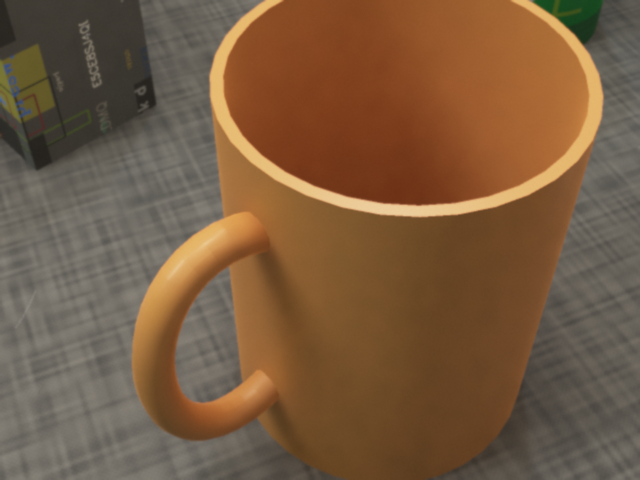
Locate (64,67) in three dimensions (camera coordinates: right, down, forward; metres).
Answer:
(-0.093, -0.063, 0.335)

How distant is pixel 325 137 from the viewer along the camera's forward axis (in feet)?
0.908

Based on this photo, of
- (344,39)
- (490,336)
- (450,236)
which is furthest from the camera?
(344,39)

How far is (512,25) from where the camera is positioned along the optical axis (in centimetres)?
23.6

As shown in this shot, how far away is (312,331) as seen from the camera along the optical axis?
22.0cm

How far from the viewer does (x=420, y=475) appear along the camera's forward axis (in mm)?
265

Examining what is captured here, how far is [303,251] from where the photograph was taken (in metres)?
0.200

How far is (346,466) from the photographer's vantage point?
262mm

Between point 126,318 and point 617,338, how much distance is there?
0.536 feet

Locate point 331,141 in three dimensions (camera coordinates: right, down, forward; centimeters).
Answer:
(0.4, -3.0, 27.9)

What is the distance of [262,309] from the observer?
0.754 ft

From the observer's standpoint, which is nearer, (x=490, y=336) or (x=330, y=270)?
(x=330, y=270)

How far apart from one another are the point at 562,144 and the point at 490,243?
5.3cm

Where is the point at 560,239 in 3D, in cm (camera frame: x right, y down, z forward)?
(5.7, 0.0, 21.8)

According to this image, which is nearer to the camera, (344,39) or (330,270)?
(330,270)

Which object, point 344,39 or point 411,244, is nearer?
point 411,244

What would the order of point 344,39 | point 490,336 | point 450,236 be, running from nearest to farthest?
point 450,236, point 490,336, point 344,39

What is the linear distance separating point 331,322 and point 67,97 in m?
0.178

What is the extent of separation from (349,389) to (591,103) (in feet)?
0.299

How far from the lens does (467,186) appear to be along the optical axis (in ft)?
0.935

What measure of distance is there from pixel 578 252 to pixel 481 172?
7.1 cm

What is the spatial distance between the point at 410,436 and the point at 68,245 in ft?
0.491

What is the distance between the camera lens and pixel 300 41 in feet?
0.806
